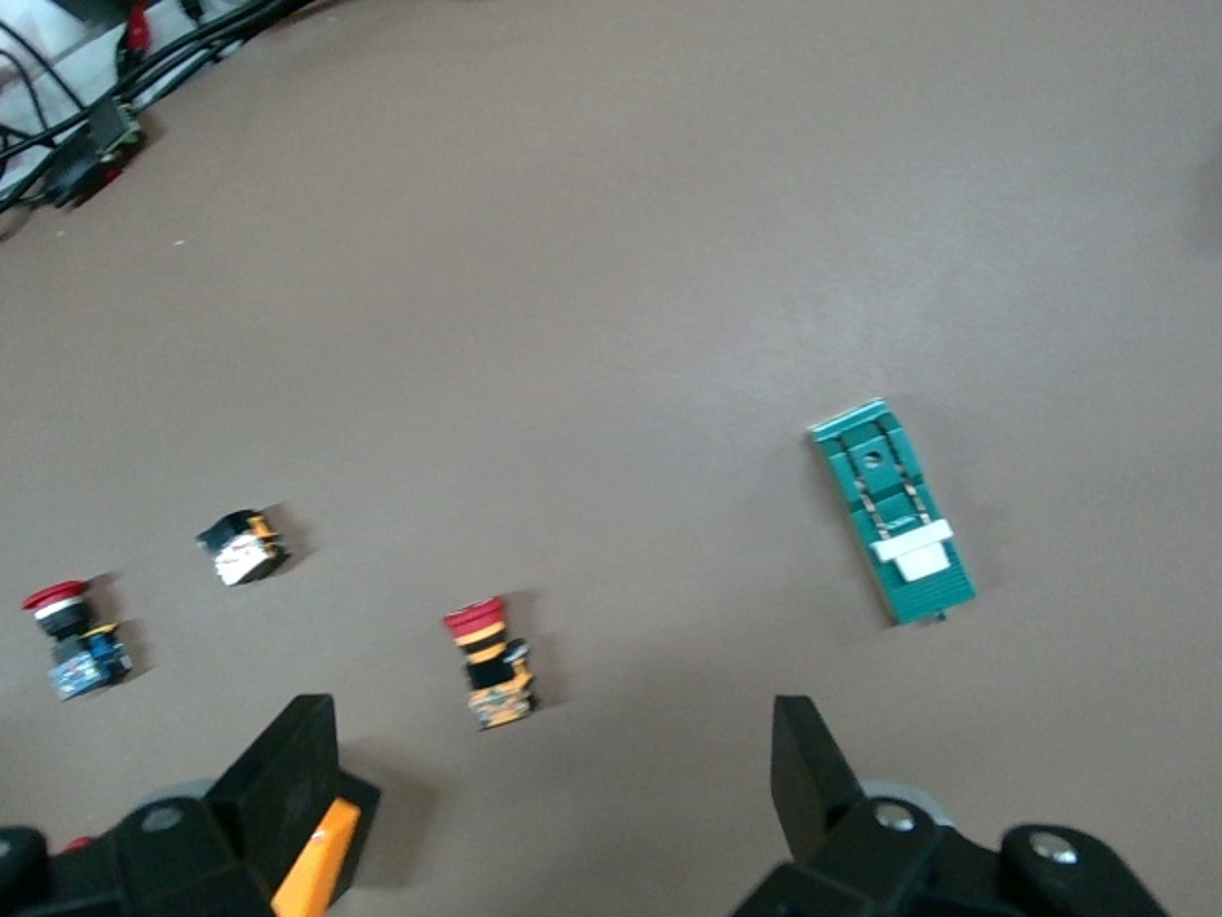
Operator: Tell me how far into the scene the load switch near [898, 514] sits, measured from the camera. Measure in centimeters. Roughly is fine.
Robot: About 40 cm.
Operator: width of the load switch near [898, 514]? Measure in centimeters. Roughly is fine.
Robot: About 4 cm.
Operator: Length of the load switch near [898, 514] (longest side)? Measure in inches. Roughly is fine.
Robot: About 5 in.
